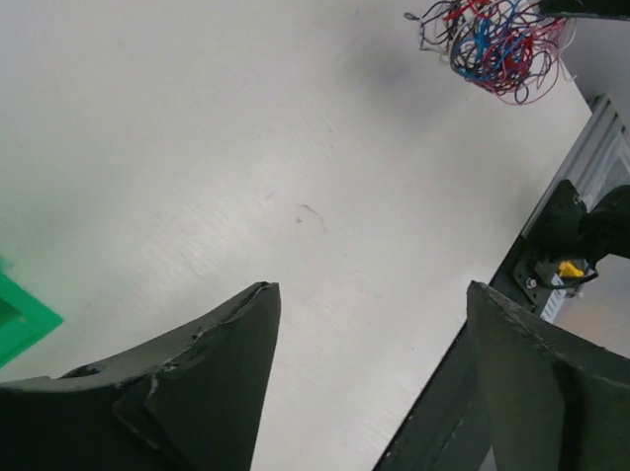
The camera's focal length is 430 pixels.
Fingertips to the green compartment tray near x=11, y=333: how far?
263 mm
